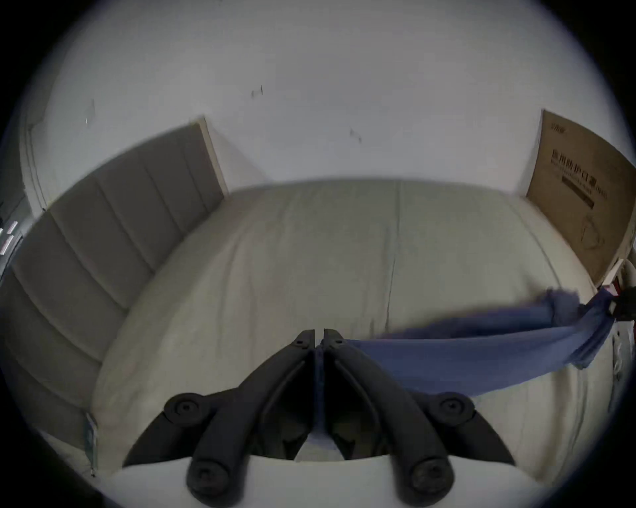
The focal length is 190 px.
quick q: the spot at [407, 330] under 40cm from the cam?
yes

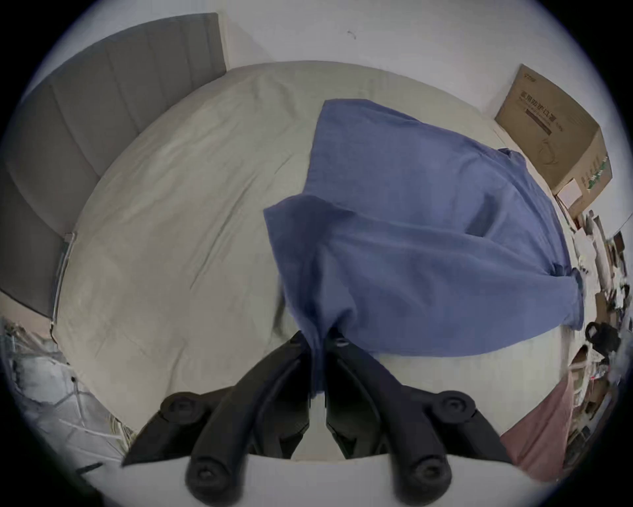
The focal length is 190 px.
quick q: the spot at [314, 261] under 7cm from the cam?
no

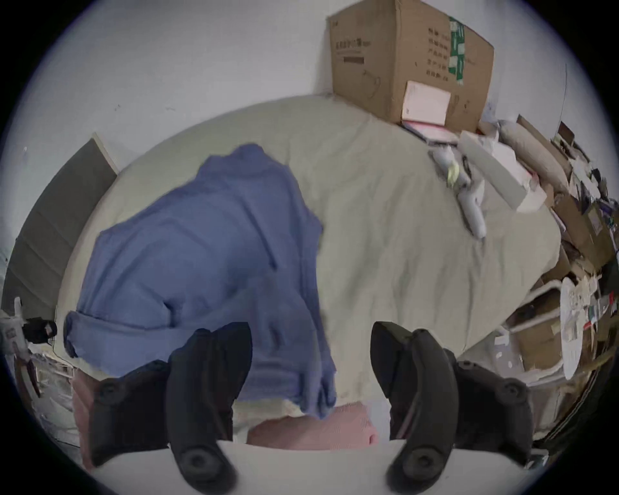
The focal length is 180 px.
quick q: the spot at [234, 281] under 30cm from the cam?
yes

